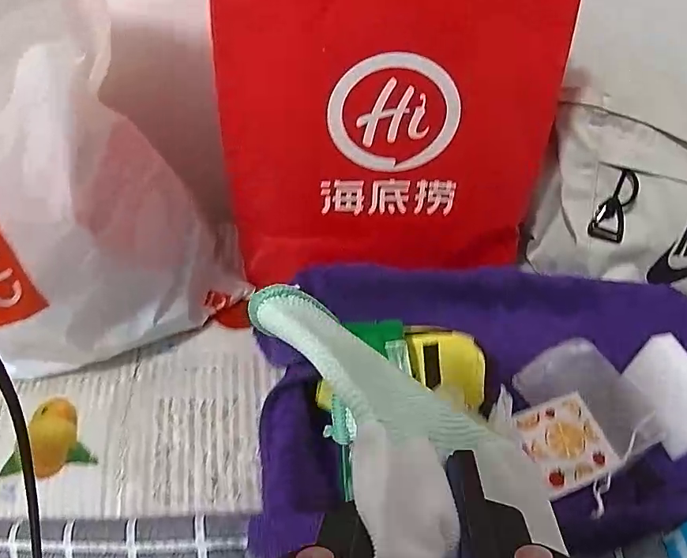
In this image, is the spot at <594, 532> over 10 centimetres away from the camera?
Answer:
Yep.
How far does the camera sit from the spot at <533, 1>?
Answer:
About 24.9 centimetres.
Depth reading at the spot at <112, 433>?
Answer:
About 30.1 centimetres.
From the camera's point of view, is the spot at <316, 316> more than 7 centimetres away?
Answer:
Yep.
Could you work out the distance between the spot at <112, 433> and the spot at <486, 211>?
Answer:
About 31.7 centimetres.
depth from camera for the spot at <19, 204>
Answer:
About 21.4 centimetres.
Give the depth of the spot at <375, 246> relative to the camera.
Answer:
About 37.4 centimetres.
